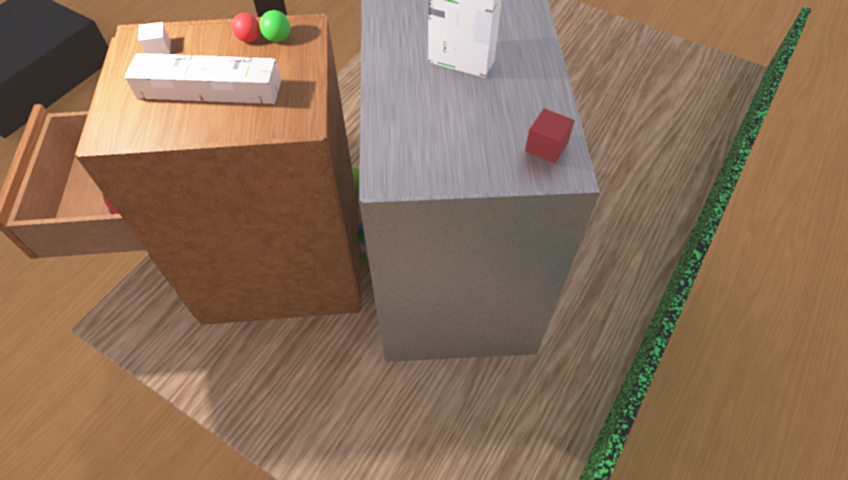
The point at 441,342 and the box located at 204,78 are 58.2 cm apart.
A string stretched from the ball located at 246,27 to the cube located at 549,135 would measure 46.2 cm.
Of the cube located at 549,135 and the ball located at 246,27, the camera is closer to the cube.
